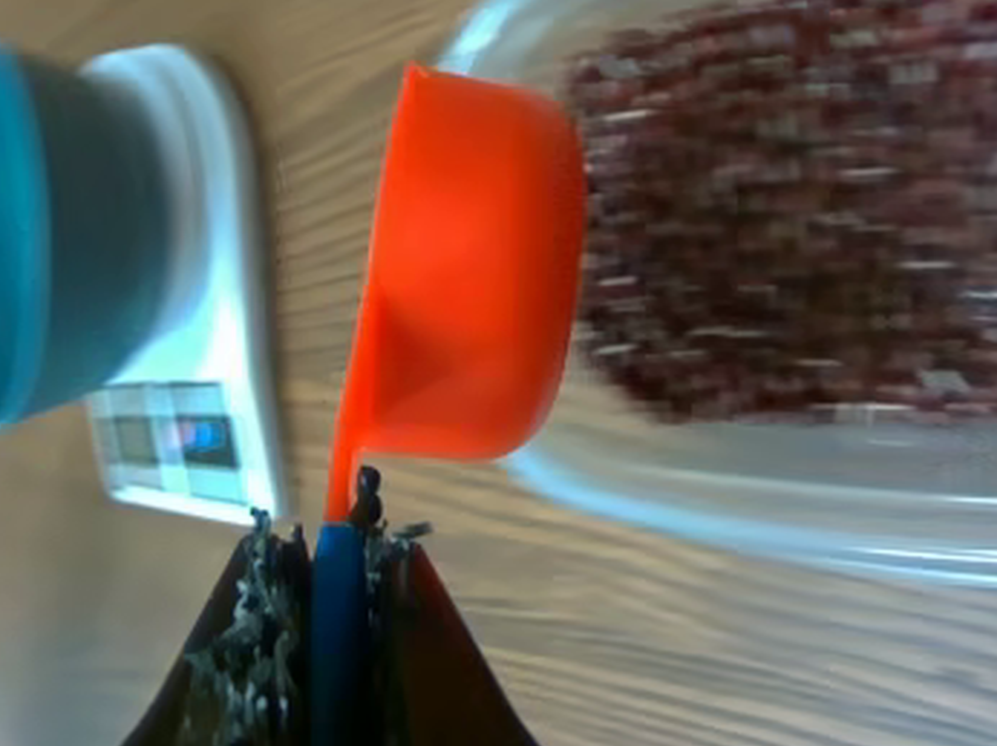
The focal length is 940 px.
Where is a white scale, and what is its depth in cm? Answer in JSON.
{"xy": [185, 410], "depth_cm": 42.6}
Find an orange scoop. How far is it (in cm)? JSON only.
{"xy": [479, 205], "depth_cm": 13.2}
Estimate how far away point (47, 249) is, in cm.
33.5
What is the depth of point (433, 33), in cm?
32.4
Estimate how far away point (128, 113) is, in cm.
39.1
